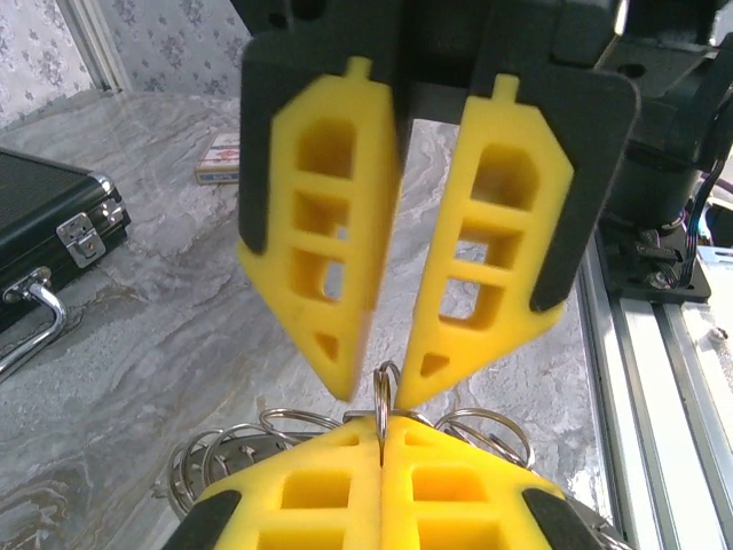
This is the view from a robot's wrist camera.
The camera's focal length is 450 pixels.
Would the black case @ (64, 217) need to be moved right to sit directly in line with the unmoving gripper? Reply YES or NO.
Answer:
YES
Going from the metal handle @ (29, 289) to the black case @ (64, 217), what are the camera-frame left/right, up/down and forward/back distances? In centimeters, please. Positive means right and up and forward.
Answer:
[+1.2, +5.5, +2.0]
